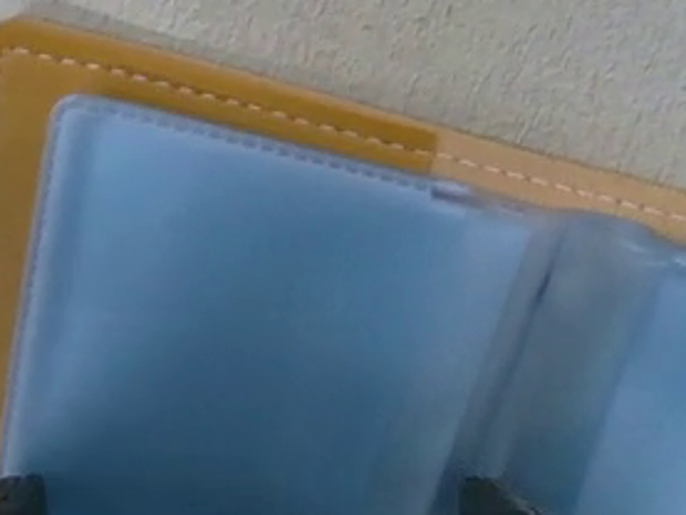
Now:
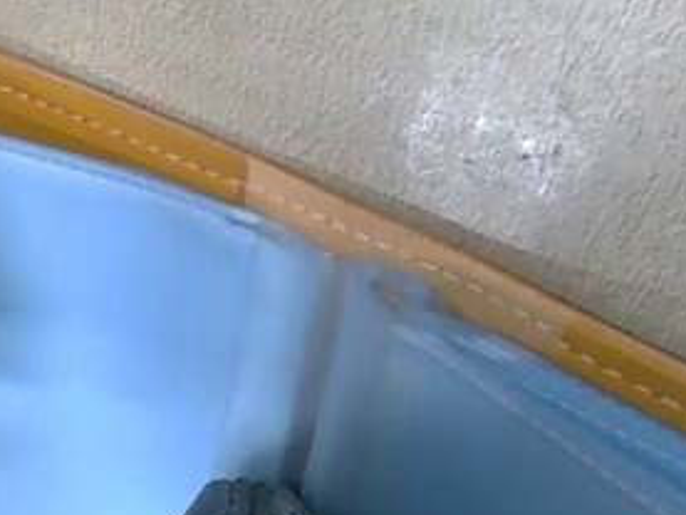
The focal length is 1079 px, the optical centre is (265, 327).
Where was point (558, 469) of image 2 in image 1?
[457, 297]
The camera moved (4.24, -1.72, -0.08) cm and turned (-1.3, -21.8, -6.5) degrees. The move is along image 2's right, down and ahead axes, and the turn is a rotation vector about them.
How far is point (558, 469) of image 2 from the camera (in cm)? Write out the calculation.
In image 1: (457, 297)
Lens distortion: small
Corrected for the turn = (457, 297) rotated by (1.3, 21.8, 6.5) degrees = (940, 317)
Shift in x = 940 − 558 = 382 px
Pixels from centre = 940 − 265 = 675 px
Depth = (focal length × move right − pixels from centre × move ahead) / shift = (1079 × 4.24 − 675 × (-0.08)) / 382 = (4574.96 − (-54)) / 382 = 4628.96 / 382 = 12.1 cm
